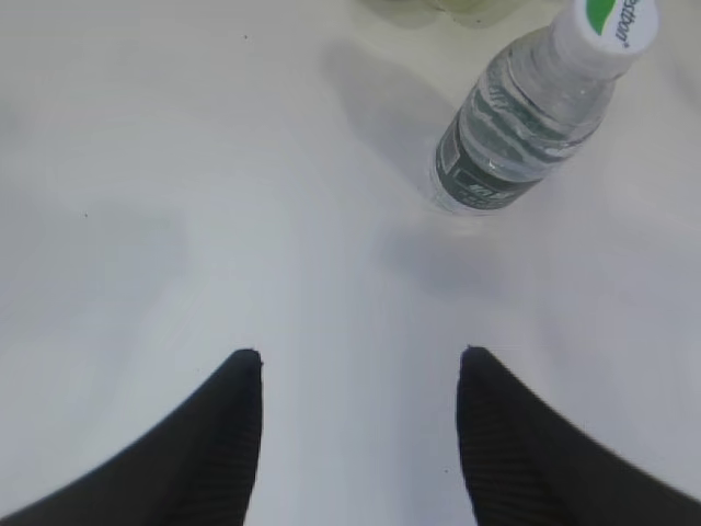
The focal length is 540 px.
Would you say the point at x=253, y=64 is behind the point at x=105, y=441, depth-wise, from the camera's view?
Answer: yes
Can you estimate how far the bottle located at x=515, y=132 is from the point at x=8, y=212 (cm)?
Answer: 29.0 centimetres
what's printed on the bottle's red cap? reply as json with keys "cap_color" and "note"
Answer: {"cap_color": "white", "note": "the cap isn't red, it's white with a green patch and some dark lettering"}
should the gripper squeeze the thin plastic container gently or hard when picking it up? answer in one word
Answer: gently
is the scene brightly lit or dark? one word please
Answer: bright
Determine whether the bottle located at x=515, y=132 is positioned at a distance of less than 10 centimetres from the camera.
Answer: no
